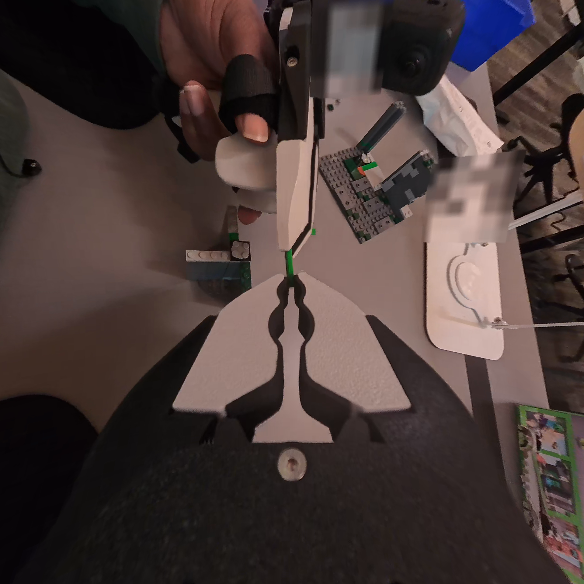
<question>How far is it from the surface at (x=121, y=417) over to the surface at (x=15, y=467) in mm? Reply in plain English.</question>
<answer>Just about 188 millimeters.</answer>
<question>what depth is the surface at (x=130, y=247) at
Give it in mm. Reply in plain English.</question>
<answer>It's 228 millimeters away.</answer>
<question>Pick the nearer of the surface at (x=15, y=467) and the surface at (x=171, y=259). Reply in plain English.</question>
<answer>Pretty sure it's the surface at (x=15, y=467).</answer>
